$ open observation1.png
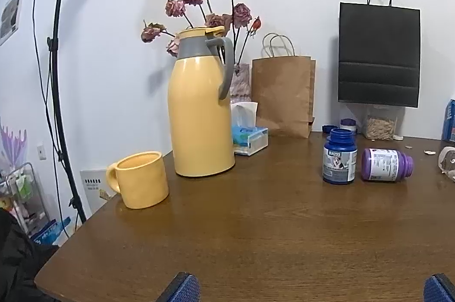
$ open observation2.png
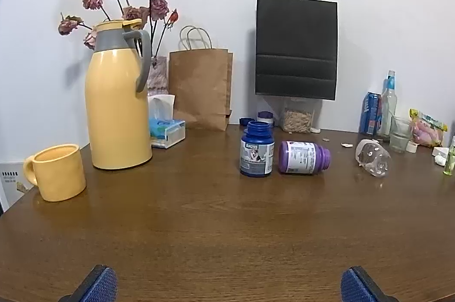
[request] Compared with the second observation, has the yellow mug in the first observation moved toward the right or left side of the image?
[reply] right
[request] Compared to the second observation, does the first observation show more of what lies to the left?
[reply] yes
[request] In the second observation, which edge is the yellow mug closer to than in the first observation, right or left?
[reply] left
